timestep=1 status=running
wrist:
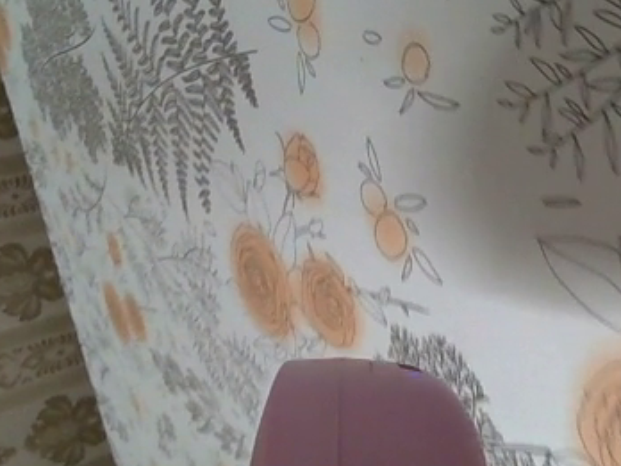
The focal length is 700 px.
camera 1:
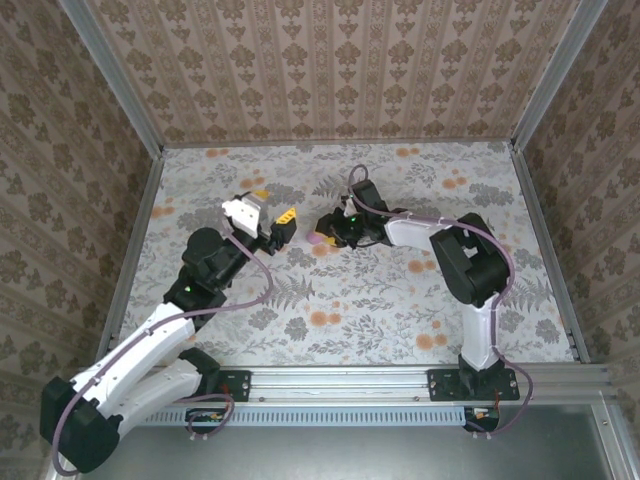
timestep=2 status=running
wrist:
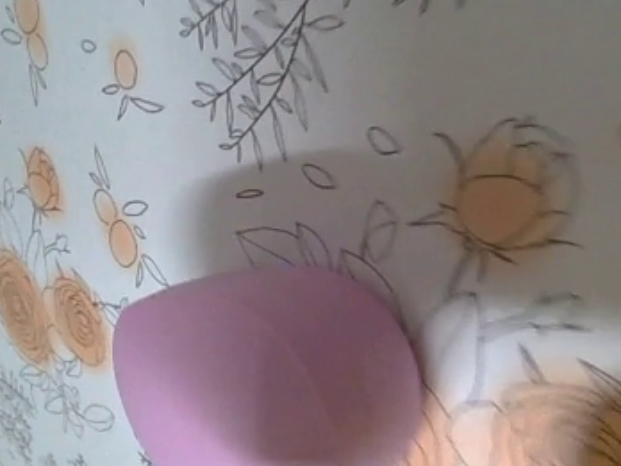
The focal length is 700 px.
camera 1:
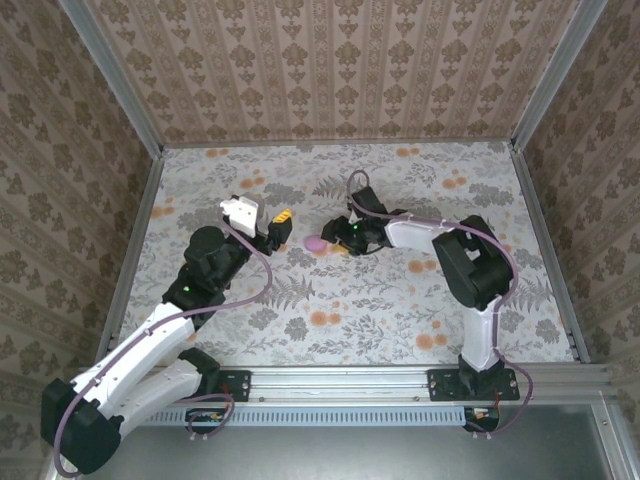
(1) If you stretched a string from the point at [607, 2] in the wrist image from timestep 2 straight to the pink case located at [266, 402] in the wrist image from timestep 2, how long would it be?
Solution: 66mm
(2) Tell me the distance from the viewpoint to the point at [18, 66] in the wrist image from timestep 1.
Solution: 460mm
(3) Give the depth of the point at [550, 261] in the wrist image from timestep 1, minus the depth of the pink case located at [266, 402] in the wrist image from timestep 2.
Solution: 29mm
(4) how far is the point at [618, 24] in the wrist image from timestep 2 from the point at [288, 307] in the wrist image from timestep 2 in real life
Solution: 56mm
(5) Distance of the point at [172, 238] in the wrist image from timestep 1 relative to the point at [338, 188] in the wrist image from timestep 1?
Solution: 137mm
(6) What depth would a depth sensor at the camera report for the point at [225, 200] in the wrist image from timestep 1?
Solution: 242mm
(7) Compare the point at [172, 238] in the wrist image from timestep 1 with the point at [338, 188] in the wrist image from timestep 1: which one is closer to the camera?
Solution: the point at [338, 188] in the wrist image from timestep 1
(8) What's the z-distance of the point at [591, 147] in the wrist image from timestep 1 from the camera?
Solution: 111mm
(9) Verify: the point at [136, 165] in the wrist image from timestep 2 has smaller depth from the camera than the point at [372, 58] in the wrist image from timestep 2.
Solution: no
